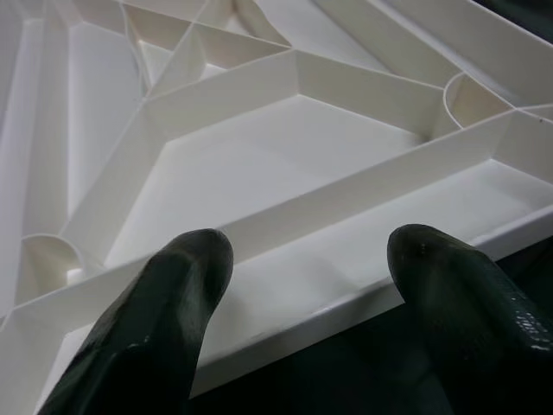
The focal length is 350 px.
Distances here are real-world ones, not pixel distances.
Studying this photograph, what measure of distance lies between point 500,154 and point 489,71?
7.7 cm

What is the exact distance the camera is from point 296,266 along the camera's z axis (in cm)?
14.6

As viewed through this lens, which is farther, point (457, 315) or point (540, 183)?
point (540, 183)

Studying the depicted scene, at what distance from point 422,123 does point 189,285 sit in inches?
6.37

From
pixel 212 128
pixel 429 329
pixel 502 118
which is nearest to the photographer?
pixel 429 329

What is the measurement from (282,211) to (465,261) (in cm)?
8.1

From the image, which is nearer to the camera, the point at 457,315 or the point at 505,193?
the point at 457,315

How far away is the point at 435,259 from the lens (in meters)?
0.078

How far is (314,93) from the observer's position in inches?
8.59

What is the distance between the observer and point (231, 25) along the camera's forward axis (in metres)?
0.284

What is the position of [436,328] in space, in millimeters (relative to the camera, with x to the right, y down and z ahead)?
(35, 27, 78)

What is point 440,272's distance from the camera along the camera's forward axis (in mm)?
76

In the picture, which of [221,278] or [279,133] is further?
[279,133]

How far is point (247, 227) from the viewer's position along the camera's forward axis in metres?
0.141

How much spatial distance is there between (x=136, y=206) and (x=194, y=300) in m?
0.121

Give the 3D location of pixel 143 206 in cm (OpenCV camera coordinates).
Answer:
(-6.9, 0.0, 17.9)

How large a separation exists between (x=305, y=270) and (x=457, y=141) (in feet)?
0.295

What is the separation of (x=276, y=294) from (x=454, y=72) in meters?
0.150

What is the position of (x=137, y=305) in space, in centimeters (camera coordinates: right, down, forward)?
(-2.6, 1.8, 6.4)

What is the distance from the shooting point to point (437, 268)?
3.01 inches

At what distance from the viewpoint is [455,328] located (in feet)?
0.231

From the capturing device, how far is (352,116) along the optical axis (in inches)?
8.15

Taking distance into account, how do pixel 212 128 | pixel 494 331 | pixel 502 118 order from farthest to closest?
pixel 212 128 > pixel 502 118 > pixel 494 331
